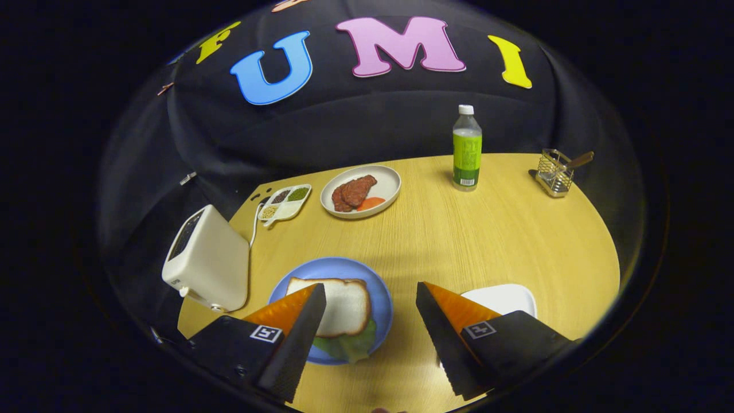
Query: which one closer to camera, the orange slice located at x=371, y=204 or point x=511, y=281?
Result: point x=511, y=281
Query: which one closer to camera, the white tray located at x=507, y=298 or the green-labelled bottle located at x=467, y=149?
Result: the white tray
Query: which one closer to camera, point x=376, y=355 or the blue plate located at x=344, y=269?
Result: point x=376, y=355
